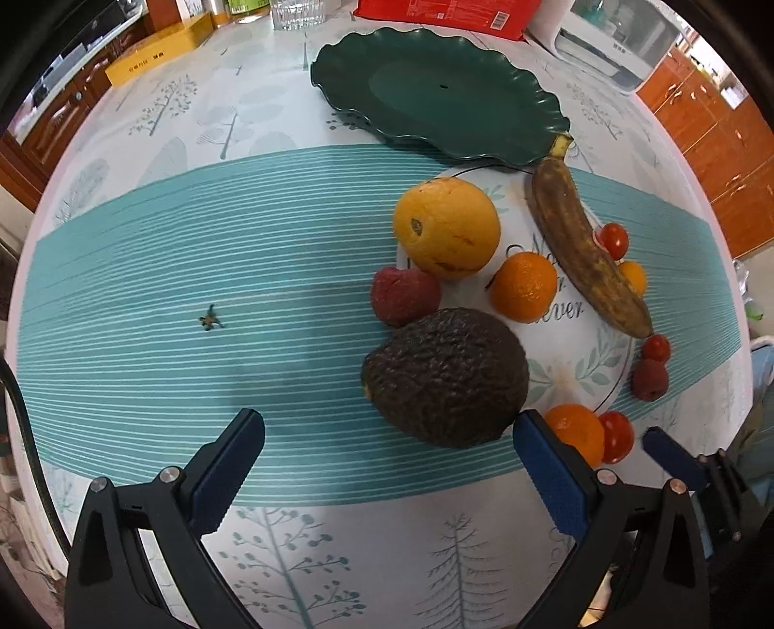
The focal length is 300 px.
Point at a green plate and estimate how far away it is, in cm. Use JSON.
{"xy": [447, 92], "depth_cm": 20.3}
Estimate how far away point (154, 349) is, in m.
0.14
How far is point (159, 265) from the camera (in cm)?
15.2
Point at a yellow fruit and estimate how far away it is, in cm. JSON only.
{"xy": [444, 221], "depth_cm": 12.3}
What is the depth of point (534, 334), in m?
0.17
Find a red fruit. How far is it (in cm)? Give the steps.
Pixel: (407, 295)
Opposite edges: (370, 296), (440, 296)
Span in the image = 440 - 370 = 70 px
True span: about 3.3 cm
Distance = focal length * true span / span in the image = 300 * 3.3 / 70 = 14.1 cm
